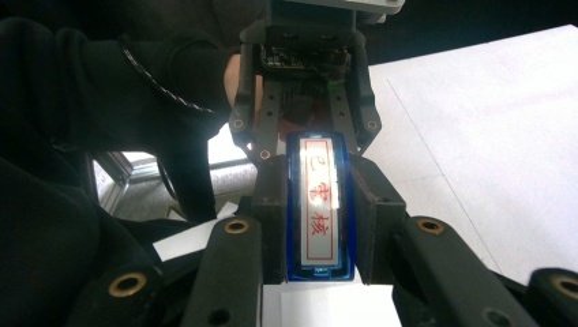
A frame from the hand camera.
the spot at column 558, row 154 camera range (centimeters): 29.9
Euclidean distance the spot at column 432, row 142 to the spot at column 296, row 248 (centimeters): 31.3
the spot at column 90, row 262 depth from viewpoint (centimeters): 26.7
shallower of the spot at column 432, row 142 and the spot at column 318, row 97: spot at column 318, row 97
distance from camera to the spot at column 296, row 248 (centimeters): 8.2
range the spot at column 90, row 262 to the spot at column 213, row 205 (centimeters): 27.7
